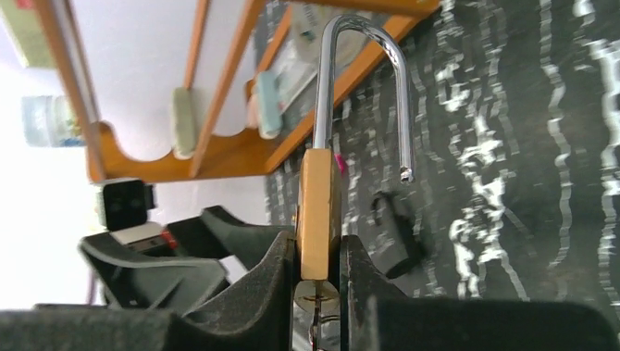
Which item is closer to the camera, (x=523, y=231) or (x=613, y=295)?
(x=613, y=295)

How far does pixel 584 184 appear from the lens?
23.2 centimetres

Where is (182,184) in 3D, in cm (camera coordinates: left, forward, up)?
(25.8, 84.4, -2.0)

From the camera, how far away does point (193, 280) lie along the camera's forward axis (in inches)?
10.17

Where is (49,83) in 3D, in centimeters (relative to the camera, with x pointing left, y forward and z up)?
(46.5, 76.2, 16.3)

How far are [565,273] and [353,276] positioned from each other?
0.725ft

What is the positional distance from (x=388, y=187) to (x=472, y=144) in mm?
130

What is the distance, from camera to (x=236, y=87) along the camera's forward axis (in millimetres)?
800

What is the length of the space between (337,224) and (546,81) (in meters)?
0.199

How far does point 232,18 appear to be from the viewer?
15.61 inches

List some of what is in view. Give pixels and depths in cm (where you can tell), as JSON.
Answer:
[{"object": "ring", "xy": [317, 307]}, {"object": "padlock", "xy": [318, 214], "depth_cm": 13.1}]

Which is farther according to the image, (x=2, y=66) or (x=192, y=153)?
(x=2, y=66)

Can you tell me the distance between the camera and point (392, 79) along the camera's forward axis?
41.4cm

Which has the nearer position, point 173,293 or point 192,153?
point 173,293

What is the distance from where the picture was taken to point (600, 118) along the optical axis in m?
0.223

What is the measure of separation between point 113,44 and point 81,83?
0.454 metres

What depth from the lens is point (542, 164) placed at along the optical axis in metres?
0.258

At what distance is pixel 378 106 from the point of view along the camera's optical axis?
1.448 feet
